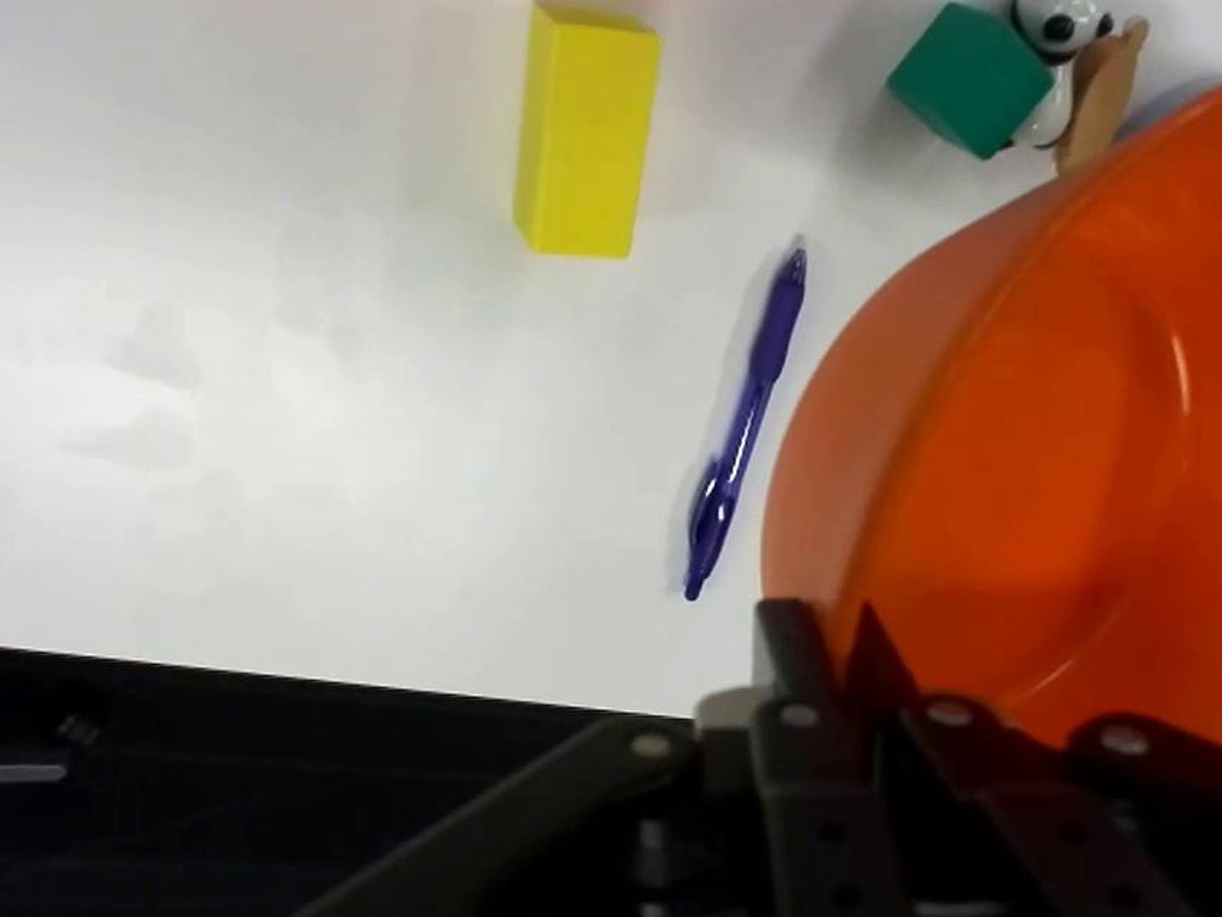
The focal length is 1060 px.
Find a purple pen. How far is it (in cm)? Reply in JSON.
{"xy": [715, 504], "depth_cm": 39.2}
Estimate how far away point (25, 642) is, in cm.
36.7
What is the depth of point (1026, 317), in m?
0.211
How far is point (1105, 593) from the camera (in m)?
0.242
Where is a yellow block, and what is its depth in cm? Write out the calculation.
Position in the image: (593, 60)
Edges: (522, 126), (645, 138)
Size in the image = sqrt((645 - 522)^2 + (138 - 126)^2) = 124 px
Real size ≈ 3.4 cm
Depth = focal length * real size / size in the image = 1060 * 3.4 / 124 = 29.1 cm
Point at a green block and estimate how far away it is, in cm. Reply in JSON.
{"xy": [972, 77], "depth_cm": 30.6}
